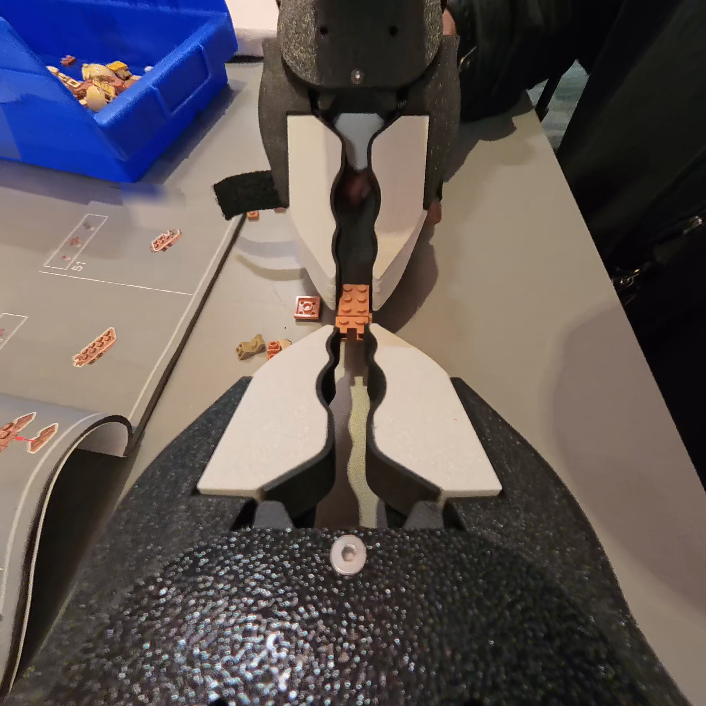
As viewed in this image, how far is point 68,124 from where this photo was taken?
0.675ft

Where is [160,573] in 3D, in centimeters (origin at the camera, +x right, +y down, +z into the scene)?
(-3.0, 3.5, 4.7)

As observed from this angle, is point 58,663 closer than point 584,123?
Yes

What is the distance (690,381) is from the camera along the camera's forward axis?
0.170 m

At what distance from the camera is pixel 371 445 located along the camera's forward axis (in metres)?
0.072

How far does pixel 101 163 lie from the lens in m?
0.234

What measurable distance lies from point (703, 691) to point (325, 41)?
0.308m

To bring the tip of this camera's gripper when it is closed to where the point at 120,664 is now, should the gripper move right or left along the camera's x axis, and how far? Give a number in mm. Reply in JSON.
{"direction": "left", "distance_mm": 29}

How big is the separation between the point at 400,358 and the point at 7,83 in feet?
1.008

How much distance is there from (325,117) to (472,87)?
8.33 inches

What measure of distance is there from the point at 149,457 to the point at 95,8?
0.464 m

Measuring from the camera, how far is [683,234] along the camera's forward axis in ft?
0.568

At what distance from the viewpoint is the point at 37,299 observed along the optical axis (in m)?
0.197

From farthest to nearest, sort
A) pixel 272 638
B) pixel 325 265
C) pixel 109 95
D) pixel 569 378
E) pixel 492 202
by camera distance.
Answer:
1. pixel 109 95
2. pixel 492 202
3. pixel 569 378
4. pixel 325 265
5. pixel 272 638

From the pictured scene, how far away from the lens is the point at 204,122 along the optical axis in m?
0.296

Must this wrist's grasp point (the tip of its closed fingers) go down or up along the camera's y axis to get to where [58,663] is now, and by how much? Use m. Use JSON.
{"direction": "down", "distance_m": 0.054}

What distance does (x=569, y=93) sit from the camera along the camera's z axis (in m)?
1.136

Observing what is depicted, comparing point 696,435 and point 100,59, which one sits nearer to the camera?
point 696,435

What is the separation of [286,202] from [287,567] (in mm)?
150

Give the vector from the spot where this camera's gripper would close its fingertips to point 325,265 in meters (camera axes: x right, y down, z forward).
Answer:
(-0.013, -0.034, 0.009)

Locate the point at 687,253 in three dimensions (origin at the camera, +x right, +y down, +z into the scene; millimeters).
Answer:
(193, -57, 171)

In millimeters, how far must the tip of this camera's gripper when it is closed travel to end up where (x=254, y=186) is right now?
118

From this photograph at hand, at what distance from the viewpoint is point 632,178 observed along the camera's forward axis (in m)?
0.206

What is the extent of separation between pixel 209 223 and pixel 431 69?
17.7 centimetres

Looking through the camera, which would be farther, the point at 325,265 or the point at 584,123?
the point at 584,123

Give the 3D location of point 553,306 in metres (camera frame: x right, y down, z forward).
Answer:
(0.133, -0.031, 0.197)

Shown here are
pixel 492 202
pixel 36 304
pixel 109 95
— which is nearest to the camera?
pixel 36 304
